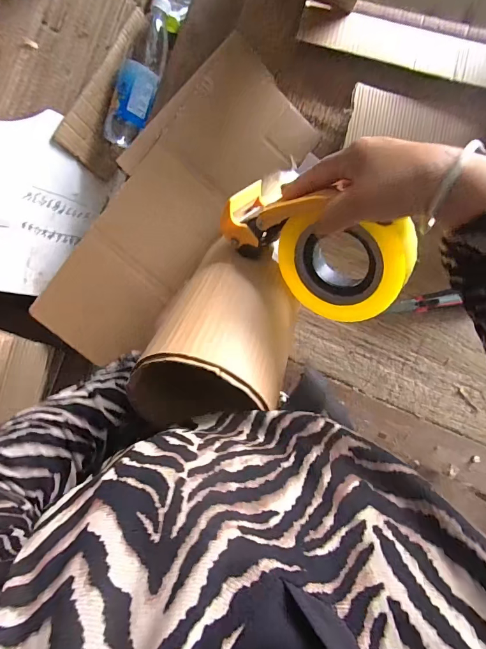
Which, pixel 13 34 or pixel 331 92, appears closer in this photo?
pixel 13 34

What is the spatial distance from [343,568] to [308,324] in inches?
20.36

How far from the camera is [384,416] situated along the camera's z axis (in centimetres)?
67.9

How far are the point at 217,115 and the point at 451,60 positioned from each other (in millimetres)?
392

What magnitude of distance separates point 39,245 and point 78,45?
1.090 feet

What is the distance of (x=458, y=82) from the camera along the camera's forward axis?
59.0 cm

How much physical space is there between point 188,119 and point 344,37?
282 millimetres

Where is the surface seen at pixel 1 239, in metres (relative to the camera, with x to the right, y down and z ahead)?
(-0.418, -0.146, 0.627)

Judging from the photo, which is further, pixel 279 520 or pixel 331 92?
pixel 331 92

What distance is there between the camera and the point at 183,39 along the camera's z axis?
626 millimetres

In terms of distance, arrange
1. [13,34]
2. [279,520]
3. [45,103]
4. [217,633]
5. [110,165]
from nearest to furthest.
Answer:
1. [217,633]
2. [279,520]
3. [13,34]
4. [45,103]
5. [110,165]

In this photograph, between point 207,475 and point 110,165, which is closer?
point 207,475

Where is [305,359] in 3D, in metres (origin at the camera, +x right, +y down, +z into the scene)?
(0.120, 0.069, 0.674)

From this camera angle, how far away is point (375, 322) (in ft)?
2.153

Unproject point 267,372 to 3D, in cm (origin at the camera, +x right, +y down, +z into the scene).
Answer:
(2.1, 4.1, 29.8)

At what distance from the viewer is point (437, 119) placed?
1.980 feet

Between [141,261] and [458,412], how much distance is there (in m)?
0.666

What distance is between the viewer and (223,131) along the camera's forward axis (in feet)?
2.000

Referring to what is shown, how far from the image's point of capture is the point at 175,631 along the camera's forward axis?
0.409ft

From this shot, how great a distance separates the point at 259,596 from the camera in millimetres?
143

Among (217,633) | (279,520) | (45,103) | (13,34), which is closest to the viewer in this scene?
(217,633)

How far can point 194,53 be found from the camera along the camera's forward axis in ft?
2.032

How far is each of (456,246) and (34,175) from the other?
653mm
